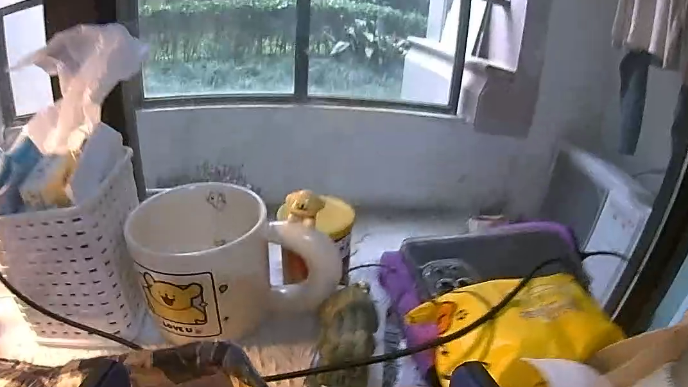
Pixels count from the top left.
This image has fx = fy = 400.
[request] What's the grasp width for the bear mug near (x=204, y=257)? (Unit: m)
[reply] 0.109 m
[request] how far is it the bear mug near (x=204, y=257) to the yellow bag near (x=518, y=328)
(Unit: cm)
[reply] 17.3 cm
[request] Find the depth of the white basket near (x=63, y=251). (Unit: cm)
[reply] 20.6 cm
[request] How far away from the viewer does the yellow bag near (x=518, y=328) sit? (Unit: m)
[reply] 0.171 m
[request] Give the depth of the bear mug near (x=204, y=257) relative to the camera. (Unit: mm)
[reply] 219 mm
